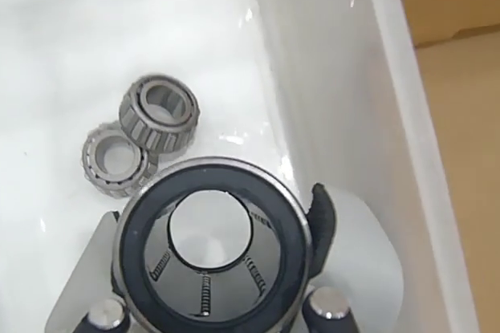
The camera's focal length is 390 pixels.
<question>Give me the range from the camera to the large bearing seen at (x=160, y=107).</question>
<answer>18.2 cm</answer>
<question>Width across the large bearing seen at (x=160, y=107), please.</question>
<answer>3.5 cm</answer>
